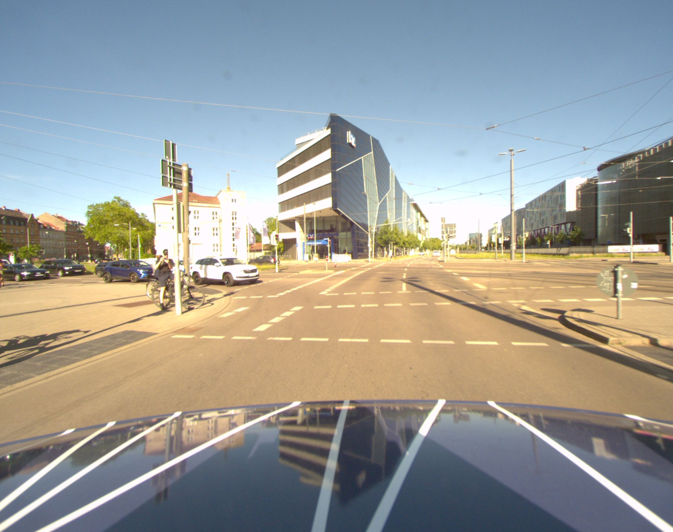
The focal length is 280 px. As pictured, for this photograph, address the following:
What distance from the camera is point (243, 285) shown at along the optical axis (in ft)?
54.1

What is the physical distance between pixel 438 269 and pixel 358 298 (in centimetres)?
1450

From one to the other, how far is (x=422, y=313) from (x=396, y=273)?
11842mm

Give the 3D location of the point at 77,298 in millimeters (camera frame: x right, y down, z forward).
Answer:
(-10748, 1329, 12230)

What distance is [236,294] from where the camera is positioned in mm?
13296

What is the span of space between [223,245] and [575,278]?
6198cm

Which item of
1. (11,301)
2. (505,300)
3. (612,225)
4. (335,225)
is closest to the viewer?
(505,300)

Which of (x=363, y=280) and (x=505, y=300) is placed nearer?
(x=505, y=300)

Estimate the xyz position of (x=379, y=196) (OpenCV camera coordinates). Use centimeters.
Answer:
(993, -1583, 6341)

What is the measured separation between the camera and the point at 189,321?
310 inches

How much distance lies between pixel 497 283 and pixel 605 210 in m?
94.9

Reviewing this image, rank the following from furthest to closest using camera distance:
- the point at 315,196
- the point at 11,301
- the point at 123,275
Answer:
the point at 315,196
the point at 123,275
the point at 11,301

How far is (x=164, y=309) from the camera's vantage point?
912 centimetres

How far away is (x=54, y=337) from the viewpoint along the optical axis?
21.2 feet

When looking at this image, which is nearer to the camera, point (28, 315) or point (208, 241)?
point (28, 315)

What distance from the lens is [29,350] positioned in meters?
5.60

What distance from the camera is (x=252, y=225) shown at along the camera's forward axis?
45509 mm

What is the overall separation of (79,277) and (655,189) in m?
102

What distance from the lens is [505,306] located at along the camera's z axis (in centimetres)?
778

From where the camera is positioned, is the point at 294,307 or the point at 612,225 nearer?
the point at 294,307

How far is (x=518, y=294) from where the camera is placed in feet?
31.3

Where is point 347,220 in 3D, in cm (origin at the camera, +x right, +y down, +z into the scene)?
(206, -773, 4742)

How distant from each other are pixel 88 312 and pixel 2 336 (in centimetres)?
267
